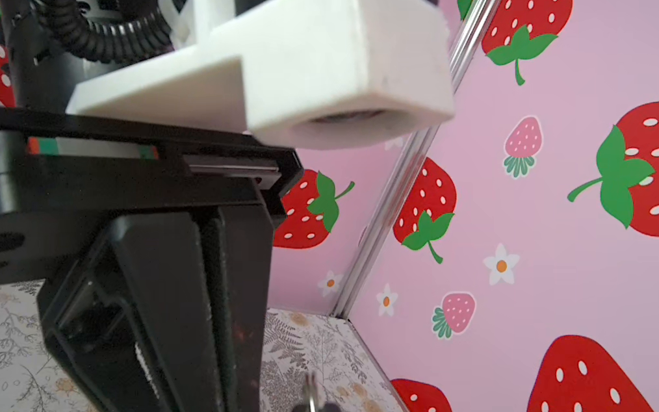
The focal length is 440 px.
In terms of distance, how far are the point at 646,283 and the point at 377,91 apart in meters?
0.627

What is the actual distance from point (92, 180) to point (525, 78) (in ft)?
2.580

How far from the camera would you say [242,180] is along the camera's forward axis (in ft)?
0.435

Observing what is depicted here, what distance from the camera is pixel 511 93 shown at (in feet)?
2.530

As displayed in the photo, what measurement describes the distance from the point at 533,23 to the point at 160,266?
83.0cm

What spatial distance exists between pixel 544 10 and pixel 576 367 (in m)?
0.538

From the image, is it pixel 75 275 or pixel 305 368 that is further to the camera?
pixel 305 368

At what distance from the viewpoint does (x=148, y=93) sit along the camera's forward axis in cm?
9.7

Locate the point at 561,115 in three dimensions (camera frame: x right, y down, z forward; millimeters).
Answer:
(361, -133, 687)

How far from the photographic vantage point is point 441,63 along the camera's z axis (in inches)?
3.16

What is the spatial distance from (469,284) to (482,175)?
0.593ft

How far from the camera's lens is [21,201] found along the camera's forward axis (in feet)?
0.288

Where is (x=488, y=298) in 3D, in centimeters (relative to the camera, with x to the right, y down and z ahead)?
(25.5, 13.8, 72.3)

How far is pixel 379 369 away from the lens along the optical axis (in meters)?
0.849

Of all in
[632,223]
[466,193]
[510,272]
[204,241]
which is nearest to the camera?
[204,241]

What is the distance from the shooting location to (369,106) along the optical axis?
0.068 m

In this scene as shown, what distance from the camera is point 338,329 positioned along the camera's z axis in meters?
0.907

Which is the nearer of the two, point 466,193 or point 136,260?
point 136,260

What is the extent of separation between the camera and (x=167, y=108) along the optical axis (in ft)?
0.356

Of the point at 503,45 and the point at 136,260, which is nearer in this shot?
the point at 136,260

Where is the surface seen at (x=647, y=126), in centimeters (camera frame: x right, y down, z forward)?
(41.9, -10.0, 58.4)

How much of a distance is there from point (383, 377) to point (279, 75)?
2.711ft

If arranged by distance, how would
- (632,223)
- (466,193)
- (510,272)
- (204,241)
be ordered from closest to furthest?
(204,241) < (632,223) < (510,272) < (466,193)
